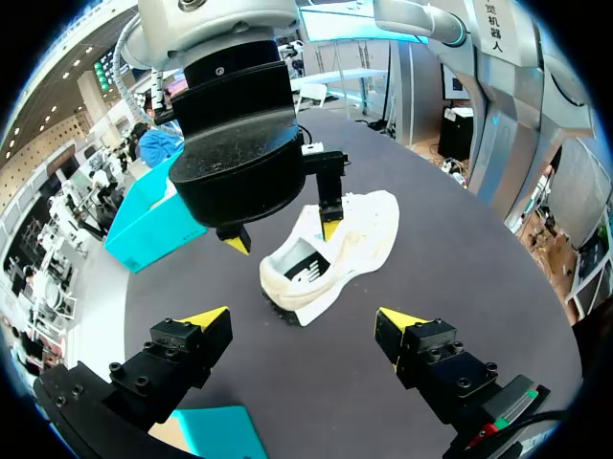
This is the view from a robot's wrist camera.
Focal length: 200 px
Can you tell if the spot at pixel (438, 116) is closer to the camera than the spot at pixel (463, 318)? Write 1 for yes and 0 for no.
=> 0
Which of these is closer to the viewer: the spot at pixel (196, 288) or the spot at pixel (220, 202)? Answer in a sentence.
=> Comparing the spot at pixel (196, 288) with the spot at pixel (220, 202), the nearer to the camera is the spot at pixel (220, 202).
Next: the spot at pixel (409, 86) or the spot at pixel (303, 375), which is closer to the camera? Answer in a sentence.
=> Between the spot at pixel (409, 86) and the spot at pixel (303, 375), the one that comes first in depth is the spot at pixel (303, 375).
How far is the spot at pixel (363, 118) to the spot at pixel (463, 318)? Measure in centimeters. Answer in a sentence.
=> Between the spot at pixel (363, 118) and the spot at pixel (463, 318), the distance is 316.6 cm.
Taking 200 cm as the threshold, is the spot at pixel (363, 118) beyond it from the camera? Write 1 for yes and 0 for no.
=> 1
